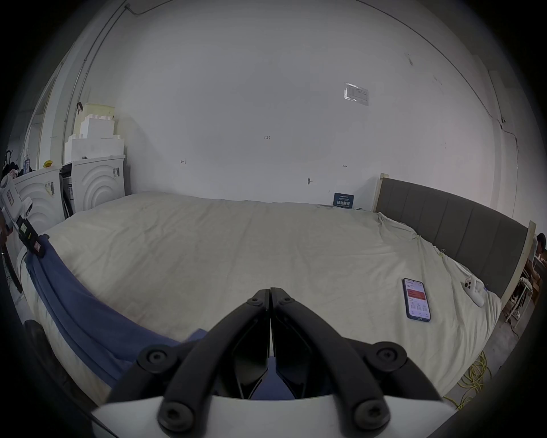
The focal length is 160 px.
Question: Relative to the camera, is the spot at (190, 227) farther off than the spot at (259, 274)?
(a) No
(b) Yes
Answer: (b)

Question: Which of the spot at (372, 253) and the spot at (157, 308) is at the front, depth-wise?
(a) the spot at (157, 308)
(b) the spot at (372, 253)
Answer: (a)

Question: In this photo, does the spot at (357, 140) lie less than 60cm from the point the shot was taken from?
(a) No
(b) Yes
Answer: (a)

